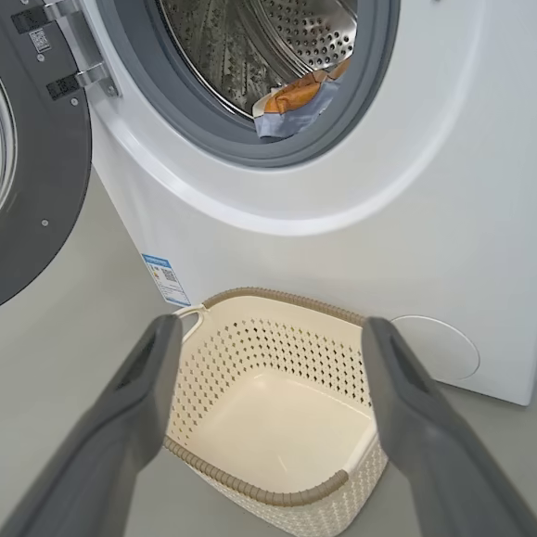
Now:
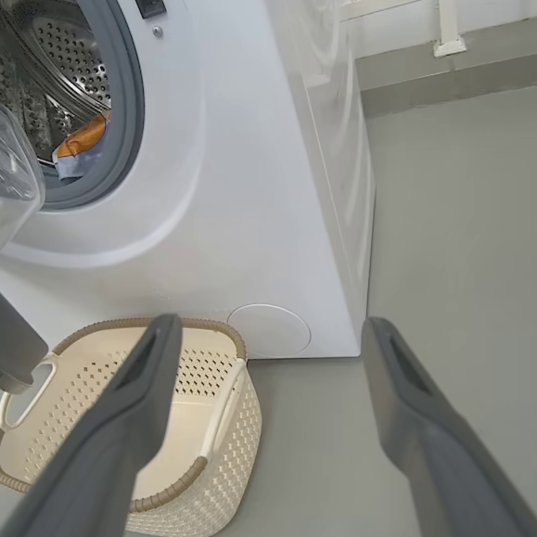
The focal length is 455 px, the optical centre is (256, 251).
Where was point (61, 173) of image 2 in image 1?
[262, 130]
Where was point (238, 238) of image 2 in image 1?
[441, 243]
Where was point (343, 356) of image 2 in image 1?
[510, 401]
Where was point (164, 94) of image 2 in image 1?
[414, 66]
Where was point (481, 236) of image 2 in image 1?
out of view
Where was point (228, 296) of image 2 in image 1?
[401, 299]
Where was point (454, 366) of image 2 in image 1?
out of view
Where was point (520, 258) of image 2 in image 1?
out of view
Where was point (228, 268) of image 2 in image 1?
[414, 271]
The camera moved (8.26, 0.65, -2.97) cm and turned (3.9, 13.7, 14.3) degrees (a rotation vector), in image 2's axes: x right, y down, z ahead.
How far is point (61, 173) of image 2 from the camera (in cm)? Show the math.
Match in image 1: (262, 130)
Lens distortion: small
Corrected for the turn = (262, 130) rotated by (-3.9, -13.7, -14.3) degrees = (126, 175)
Shift in x = 126 - 61 = 65 px
Pixels from centre = 126 - 256 = -130 px
Depth = (focal length × move right - pixels from centre × move ahead) / shift = (455 × 8.26 - (-130) × (-2.97)) / 65 = (3758.3 - 386.1) / 65 = 3372.2 / 65 = 51.9 cm
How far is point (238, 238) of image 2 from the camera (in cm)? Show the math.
Match in image 1: (441, 243)
Lens distortion: small
Corrected for the turn = (441, 243) rotated by (-3.9, -13.7, -14.3) degrees = (321, 244)
Shift in x = 321 - 238 = 83 px
Pixels from centre = 321 - 256 = 65 px
Depth = (focal length × move right - pixels from centre × move ahead) / shift = (455 × 8.26 - 65 × (-2.97)) / 83 = (3758.3 - (-193.05)) / 83 = 3951.35 / 83 = 47.6 cm
